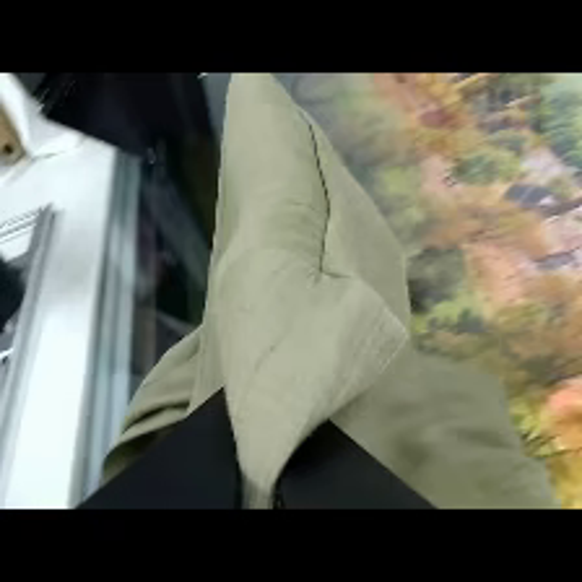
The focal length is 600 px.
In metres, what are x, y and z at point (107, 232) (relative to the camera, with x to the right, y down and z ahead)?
(-0.193, -0.121, 0.795)

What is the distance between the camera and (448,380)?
0.449 m

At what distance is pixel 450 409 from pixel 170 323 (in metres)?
0.309

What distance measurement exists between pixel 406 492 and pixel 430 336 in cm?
38.7

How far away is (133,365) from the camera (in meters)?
0.592

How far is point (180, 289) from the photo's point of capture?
0.668 m

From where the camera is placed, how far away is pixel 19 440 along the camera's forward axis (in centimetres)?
57.0

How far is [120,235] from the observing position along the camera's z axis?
2.556 feet

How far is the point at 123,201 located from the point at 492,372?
22.38 inches

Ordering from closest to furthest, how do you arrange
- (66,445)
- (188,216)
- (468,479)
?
(468,479) < (66,445) < (188,216)

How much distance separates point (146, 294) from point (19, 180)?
0.513 metres

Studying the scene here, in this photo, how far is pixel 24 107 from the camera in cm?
103.2

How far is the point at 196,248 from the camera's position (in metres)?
0.719

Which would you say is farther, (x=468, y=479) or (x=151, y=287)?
(x=151, y=287)

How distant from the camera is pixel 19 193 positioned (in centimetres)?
99.7

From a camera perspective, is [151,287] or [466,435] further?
[151,287]

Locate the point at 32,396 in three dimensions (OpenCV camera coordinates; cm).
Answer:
(-22.5, 7.5, 61.0)

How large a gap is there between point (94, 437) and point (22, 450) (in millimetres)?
77

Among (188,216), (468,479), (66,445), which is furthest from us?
(188,216)

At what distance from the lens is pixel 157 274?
69.9cm

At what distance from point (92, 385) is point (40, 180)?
0.547m

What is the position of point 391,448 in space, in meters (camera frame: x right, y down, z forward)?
(0.098, 0.089, 0.421)
